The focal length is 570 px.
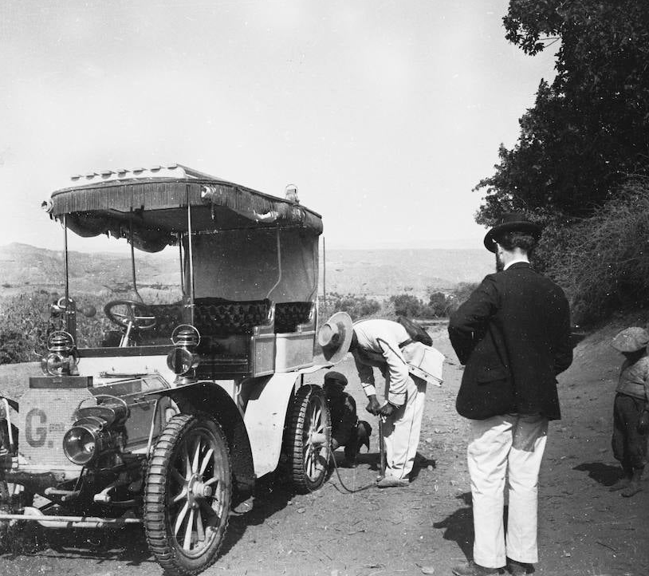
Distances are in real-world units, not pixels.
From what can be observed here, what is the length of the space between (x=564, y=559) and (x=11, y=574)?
3642 mm

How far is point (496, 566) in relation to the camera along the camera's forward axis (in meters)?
3.45

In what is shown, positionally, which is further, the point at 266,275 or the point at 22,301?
the point at 22,301

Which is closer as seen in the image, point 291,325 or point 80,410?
point 80,410

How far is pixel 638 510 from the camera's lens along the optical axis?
438 cm

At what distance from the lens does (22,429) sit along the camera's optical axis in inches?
143

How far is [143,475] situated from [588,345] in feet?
28.4

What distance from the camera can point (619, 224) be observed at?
28.3ft

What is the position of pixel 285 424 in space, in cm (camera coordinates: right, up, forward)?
(-37, -128, 535)

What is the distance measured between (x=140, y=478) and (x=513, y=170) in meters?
7.24

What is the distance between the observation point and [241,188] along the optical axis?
4630 millimetres

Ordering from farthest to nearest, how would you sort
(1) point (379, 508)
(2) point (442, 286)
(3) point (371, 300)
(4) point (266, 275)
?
1. (2) point (442, 286)
2. (3) point (371, 300)
3. (4) point (266, 275)
4. (1) point (379, 508)

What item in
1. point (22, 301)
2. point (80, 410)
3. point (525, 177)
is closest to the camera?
point (80, 410)

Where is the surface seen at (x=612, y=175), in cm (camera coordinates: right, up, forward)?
(413, 162, 807)

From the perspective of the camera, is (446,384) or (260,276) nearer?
(260,276)

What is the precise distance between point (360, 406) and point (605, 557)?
6315 mm

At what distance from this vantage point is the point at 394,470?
18.4ft

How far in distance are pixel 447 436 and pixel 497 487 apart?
13.8 feet

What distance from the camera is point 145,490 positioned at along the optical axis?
334cm

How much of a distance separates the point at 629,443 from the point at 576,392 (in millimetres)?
4222

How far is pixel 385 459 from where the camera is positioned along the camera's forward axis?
6.35 meters

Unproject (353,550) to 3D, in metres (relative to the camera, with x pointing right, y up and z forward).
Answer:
(0.21, -1.91, 4.17)

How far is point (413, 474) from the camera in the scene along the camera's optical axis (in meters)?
5.94
